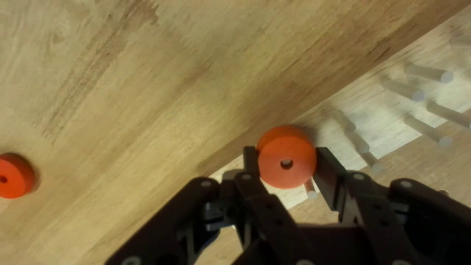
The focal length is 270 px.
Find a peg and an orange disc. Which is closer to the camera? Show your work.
Peg: at (437, 74), depth ~ 13.8 cm
Orange disc: at (17, 173), depth ~ 20.9 cm
Depths: 13.8 < 20.9
Closer: peg
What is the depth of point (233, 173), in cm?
15.9
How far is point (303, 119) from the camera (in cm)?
18.1
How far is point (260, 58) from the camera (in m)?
0.17
